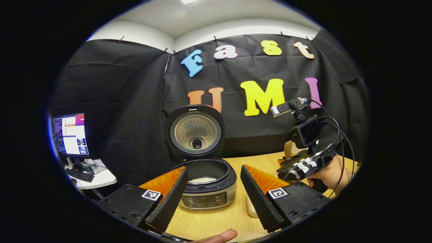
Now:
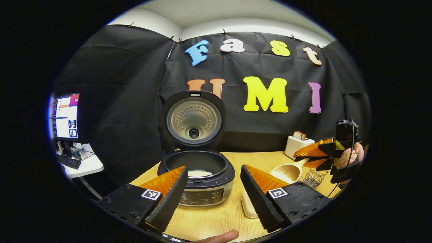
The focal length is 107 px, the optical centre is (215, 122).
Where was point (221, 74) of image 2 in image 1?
[219, 83]
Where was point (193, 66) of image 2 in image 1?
[190, 78]
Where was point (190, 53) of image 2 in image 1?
[186, 64]
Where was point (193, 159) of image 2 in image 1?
[198, 168]
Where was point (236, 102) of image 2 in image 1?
[237, 108]
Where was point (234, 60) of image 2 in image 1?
[229, 67]
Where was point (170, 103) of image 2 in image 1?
[172, 119]
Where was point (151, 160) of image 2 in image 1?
[161, 172]
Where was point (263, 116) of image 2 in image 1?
[265, 119]
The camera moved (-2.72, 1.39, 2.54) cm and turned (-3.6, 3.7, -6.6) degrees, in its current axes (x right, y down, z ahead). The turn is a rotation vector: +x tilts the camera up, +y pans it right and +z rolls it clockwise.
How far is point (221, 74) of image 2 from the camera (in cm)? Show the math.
Match in image 1: (219, 83)
Lens distortion: too large to triangulate
Depth ~ 73.8 cm
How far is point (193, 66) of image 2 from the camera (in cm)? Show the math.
Match in image 1: (190, 78)
Lens distortion: too large to triangulate
Depth ~ 80.4 cm
